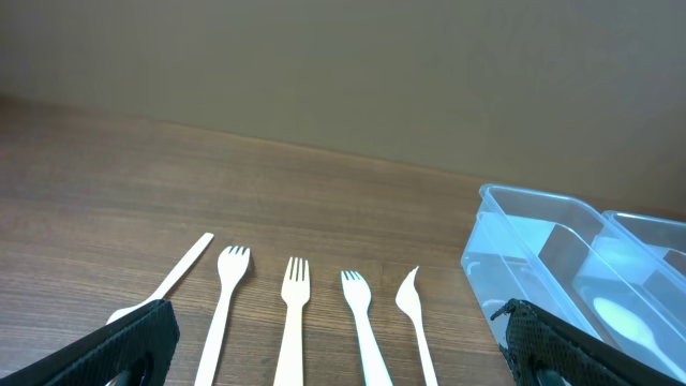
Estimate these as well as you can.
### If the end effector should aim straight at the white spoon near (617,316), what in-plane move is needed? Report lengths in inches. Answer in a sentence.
Slide 11.0 inches right and 7.6 inches down.

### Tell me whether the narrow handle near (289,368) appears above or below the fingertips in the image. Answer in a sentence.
In the image, the narrow handle near (289,368) is below the fingertips.

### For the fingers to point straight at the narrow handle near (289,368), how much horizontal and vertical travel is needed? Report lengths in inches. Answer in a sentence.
Move 1.5 inches left and 6.2 inches down to align with the narrow handle near (289,368).

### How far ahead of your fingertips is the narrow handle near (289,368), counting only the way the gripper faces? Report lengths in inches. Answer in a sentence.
I'd say 4.1 inches.

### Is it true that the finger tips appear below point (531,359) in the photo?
No.

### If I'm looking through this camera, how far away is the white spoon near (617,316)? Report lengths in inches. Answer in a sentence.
I'd say 13.7 inches.

